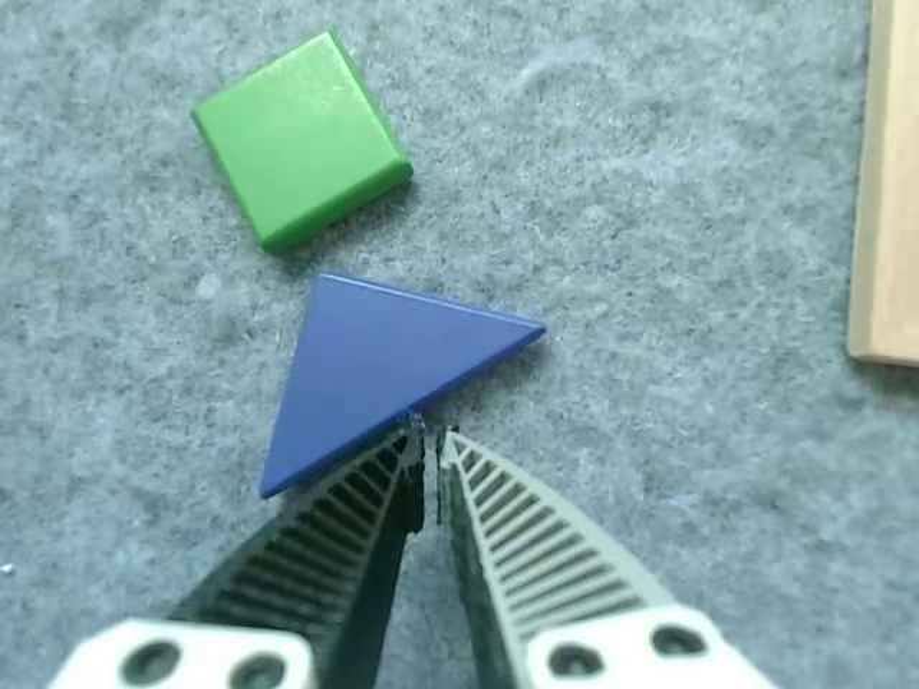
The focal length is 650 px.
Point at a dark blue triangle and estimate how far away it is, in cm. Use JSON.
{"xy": [381, 366], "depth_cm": 12.7}
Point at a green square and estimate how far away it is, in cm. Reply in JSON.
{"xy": [300, 135], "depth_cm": 13.4}
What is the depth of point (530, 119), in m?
0.139
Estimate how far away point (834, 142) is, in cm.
13.2
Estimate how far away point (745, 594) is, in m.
0.125
